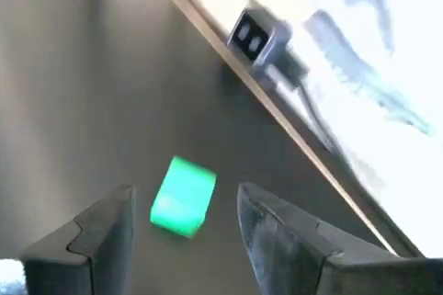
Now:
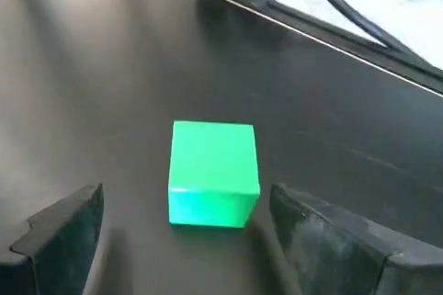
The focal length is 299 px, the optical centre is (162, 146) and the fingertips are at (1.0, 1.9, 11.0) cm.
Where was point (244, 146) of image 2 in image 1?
[206, 191]
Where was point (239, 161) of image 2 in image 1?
[200, 198]
